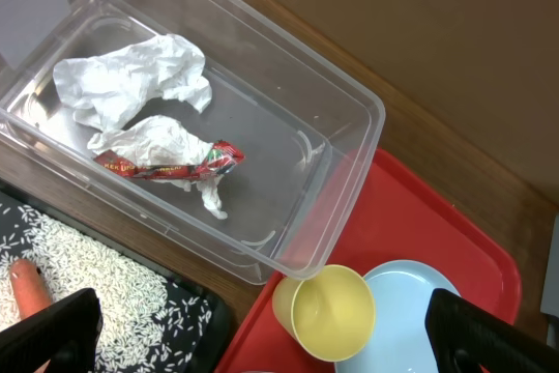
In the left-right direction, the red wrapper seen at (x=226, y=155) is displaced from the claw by 1.4 inches left.
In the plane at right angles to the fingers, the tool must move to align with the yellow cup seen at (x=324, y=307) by 2.2 inches right and 6.9 inches down.
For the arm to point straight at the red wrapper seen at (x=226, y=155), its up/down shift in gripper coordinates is 1.4 inches down.
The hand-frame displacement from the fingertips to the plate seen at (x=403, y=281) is 6.4 inches right, 7.9 inches down and 9.3 inches forward.
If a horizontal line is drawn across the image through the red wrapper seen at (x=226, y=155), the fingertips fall below it.
